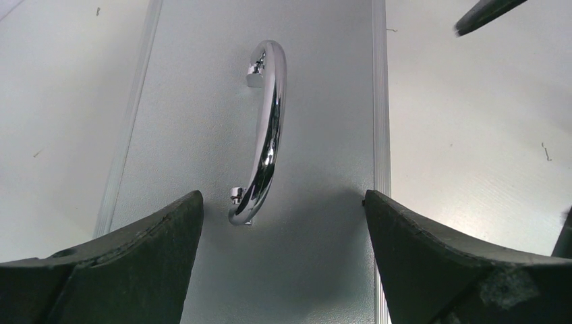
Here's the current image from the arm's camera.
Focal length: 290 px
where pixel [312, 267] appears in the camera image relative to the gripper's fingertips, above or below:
below
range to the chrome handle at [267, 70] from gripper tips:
63 mm
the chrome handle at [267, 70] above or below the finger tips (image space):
above
